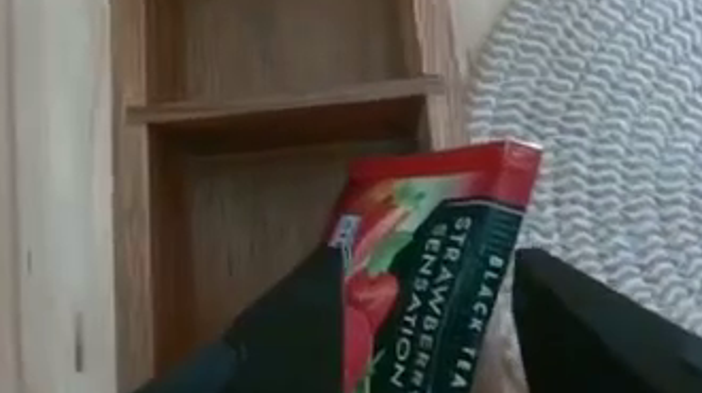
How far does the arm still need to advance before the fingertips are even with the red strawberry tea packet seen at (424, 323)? 1.1 centimetres more.
